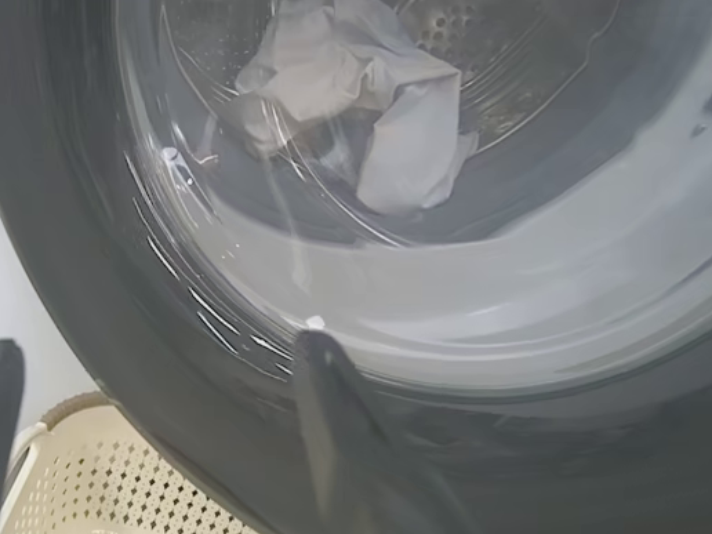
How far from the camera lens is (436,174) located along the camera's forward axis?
451 millimetres

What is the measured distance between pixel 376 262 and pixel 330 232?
0.036 m

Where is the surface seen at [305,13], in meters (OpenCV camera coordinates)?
(-0.031, -0.161, 0.426)

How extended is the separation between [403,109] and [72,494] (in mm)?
374

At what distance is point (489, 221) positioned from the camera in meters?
0.460

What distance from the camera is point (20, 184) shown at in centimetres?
33.9

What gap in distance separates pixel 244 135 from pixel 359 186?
82mm

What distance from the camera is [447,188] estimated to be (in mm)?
454

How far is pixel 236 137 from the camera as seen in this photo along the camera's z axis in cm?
44.1

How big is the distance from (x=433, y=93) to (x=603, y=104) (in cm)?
9.4

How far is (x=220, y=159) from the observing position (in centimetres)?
42.1

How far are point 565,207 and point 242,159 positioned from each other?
0.660 feet

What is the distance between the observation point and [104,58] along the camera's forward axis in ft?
1.094

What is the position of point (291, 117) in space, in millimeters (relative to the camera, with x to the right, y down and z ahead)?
(-41, -97, 442)

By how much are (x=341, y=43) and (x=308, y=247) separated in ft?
0.439

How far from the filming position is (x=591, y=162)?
0.445 metres

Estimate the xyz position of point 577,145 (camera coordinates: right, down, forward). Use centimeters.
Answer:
(12.7, -7.3, 44.2)

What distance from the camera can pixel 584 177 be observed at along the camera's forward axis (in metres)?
0.450
